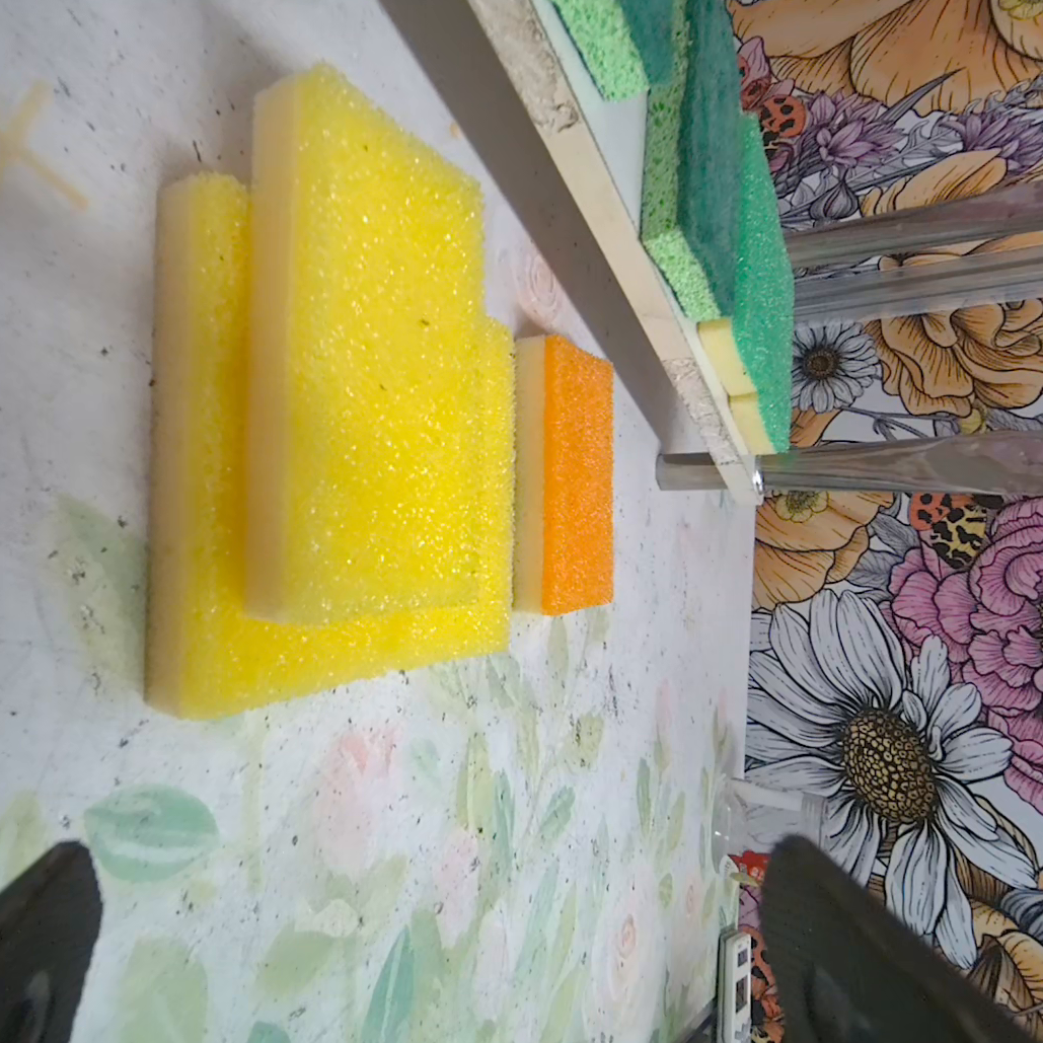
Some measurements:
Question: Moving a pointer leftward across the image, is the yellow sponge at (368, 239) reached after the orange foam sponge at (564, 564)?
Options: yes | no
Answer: yes

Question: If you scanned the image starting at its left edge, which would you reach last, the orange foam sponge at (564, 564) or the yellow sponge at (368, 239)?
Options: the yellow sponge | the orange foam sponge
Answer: the orange foam sponge

